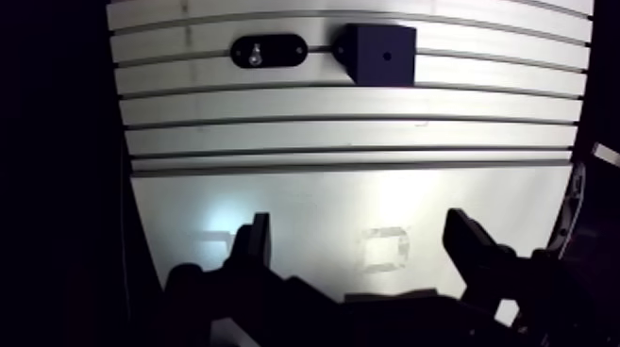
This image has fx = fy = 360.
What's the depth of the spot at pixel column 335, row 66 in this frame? 0.489 meters
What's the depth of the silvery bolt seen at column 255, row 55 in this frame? 0.433 meters
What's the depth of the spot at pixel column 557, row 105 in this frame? 0.524 meters
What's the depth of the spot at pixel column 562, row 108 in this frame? 0.527 meters
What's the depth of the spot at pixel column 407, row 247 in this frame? 0.616 meters
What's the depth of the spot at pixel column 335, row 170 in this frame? 0.547 meters
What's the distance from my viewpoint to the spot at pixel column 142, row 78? 0.478 meters
